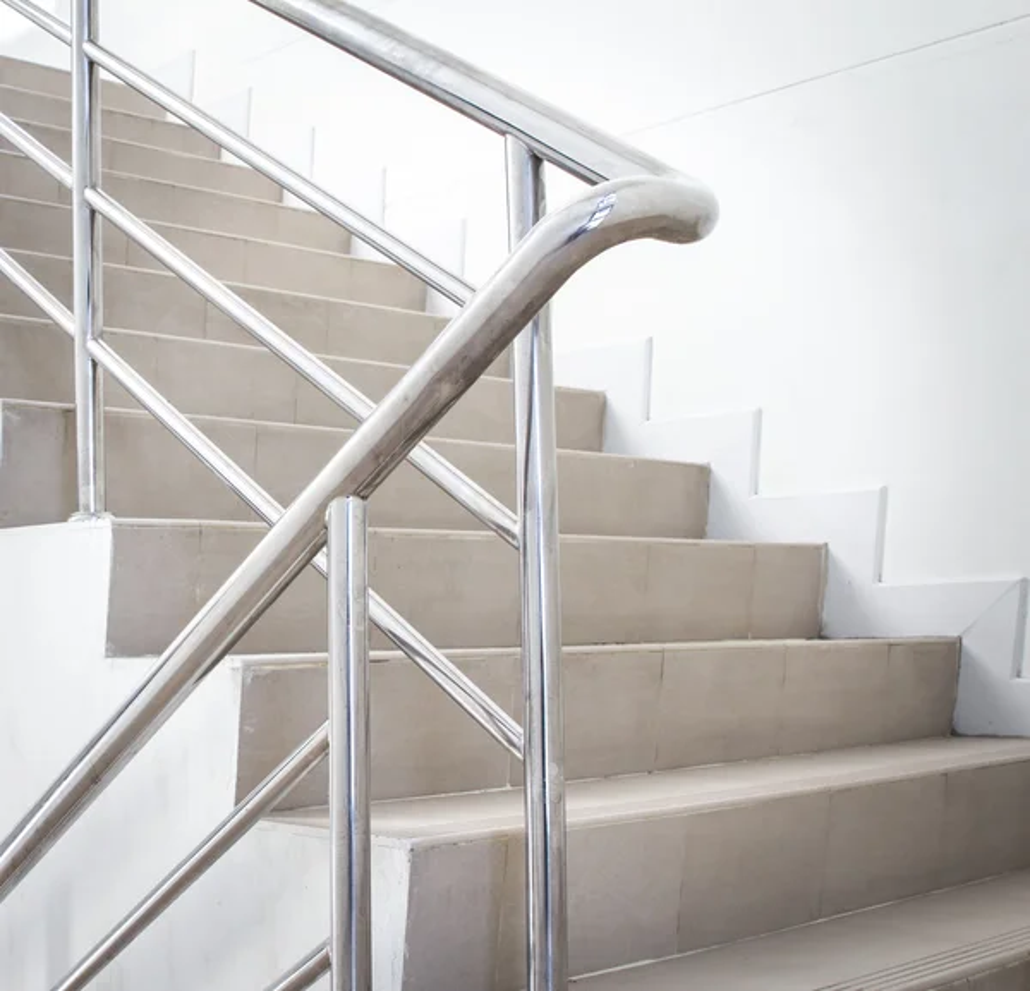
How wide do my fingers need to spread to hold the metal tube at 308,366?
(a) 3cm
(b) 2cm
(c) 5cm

a

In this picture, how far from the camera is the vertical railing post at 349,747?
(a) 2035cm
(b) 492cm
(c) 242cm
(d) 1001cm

c

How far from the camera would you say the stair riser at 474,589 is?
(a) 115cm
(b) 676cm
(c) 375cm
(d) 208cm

c

